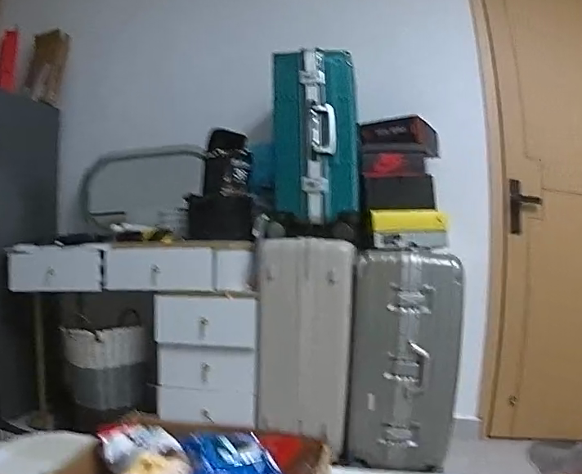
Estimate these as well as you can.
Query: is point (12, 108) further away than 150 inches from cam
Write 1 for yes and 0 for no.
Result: 0
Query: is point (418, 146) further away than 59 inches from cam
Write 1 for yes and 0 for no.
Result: 1
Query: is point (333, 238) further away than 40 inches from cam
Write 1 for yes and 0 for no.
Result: 1
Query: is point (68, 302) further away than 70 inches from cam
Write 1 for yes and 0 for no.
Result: 1
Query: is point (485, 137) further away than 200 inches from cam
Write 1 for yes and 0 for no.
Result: 0
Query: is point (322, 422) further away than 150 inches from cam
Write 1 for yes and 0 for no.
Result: 0
